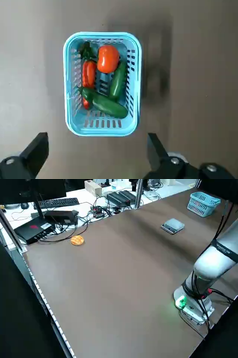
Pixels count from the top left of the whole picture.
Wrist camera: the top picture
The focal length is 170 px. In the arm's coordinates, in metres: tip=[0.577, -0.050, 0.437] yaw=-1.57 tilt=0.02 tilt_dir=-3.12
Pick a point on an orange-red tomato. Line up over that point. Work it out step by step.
Orange-red tomato: pixel (107, 59)
Where the gripper would land: (106, 74)
Gap right in the picture ≈ 0.007 m
Gap up in the picture ≈ 0.057 m
Picture right, in the arm's axes = (cos(yaw), sin(yaw)) = (cos(-1.57), sin(-1.57)) = (0.001, -1.000)
Picture up, in the arm's axes = (-sin(yaw), cos(yaw)) = (1.000, 0.001)
Move = gap right × picture right + gap up × picture up = 0.007 × (0.001, -1.000) + 0.057 × (1.000, 0.001) = (0.057, -0.007) m
Goal = tip + move = (0.577, -0.050) + (0.057, -0.007) = (0.634, -0.057) m
Length of the move = √(0.057² + (-0.007)²) = 0.057 m
Lined up already (within 0.02 m)? 0.057 ≥ 0.02, so no
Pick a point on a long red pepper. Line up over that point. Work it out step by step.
Long red pepper: pixel (89, 74)
Where the gripper would land: (106, 74)
Gap right in the picture ≈ -0.054 m
Gap up in the picture ≈ 0.006 m
Picture right, in the arm's axes = (cos(yaw), sin(yaw)) = (cos(-1.57), sin(-1.57)) = (0.001, -1.000)
Picture up, in the arm's axes = (-sin(yaw), cos(yaw)) = (1.000, 0.001)
Move = gap right × picture right + gap up × picture up = -0.054 × (0.001, -1.000) + 0.006 × (1.000, 0.001) = (0.006, 0.054) m
Goal = tip + move = (0.577, -0.050) + (0.006, 0.054) = (0.583, 0.004) m
Length of the move = √(0.006² + 0.054²) = 0.054 m
Lined up already (within 0.02 m)? 0.054 ≥ 0.02, so no
